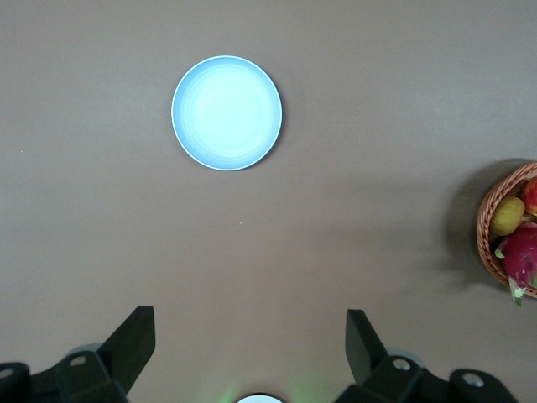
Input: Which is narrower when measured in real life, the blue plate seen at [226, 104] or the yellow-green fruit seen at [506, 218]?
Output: The yellow-green fruit
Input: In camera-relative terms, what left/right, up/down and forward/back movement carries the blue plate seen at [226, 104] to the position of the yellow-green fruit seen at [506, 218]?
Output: 47.9 cm to the right; 20.6 cm down; 4.6 cm back
